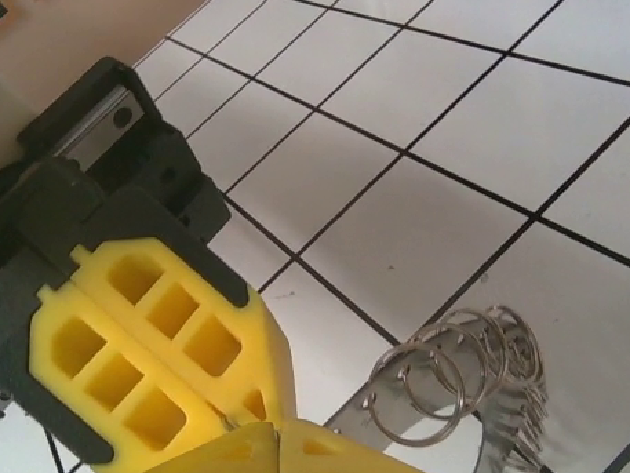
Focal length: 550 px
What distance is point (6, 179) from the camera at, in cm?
approximately 13.6 centimetres
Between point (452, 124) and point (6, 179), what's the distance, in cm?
approximately 28.9 centimetres
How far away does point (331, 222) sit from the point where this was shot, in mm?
approximately 358 millimetres
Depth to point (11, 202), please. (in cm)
approximately 11.7 centimetres
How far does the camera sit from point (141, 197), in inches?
approximately 4.8 inches
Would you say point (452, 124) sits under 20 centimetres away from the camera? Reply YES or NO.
NO
